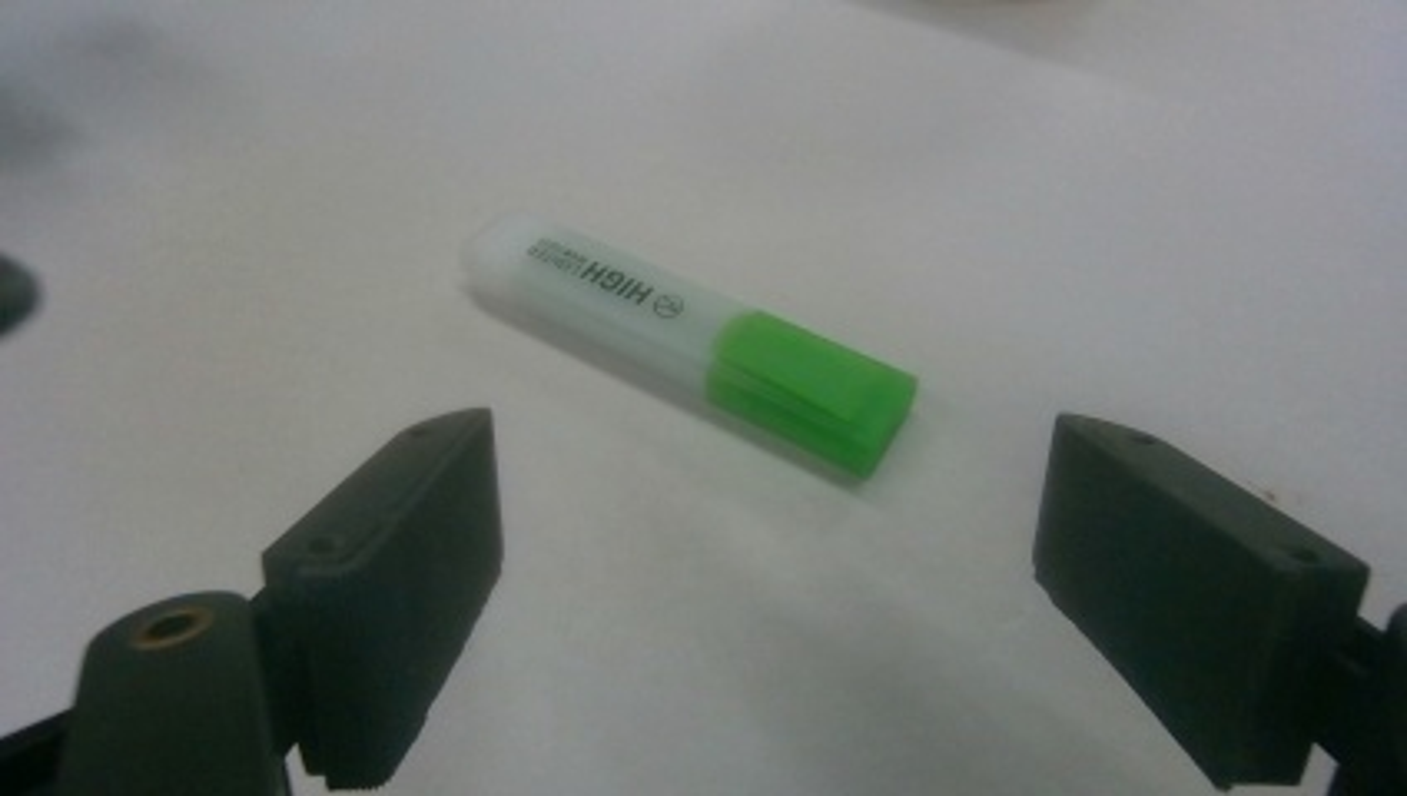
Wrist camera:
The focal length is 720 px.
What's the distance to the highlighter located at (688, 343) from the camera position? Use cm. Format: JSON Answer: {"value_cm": 16.7}
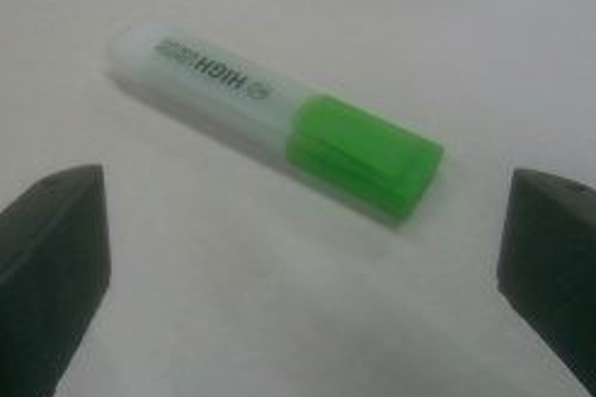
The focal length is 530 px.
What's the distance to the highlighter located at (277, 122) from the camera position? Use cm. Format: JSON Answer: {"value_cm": 16.5}
